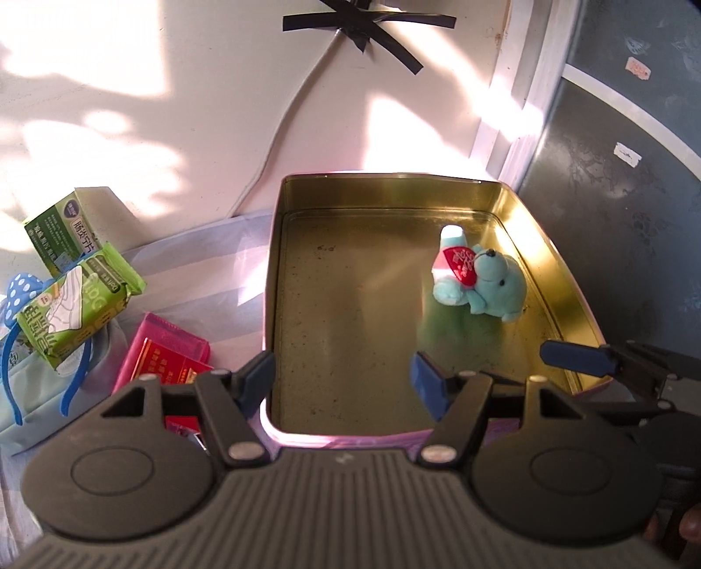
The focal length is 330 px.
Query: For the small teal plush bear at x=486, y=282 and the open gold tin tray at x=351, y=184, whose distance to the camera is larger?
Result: the open gold tin tray
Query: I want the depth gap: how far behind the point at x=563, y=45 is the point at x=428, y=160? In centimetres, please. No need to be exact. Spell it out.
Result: twenty-three centimetres
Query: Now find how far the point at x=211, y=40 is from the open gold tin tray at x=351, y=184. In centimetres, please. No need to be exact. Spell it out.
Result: twenty-four centimetres
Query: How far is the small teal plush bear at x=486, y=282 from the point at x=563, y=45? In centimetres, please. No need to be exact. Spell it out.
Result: thirty-six centimetres
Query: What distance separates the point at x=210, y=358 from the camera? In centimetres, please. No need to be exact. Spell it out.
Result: twenty-eight centimetres
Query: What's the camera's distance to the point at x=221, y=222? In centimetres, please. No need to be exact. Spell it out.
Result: forty-two centimetres
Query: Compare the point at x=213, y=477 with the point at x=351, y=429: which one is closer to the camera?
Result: the point at x=213, y=477
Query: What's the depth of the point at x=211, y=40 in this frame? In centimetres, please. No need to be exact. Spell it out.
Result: twenty-four centimetres
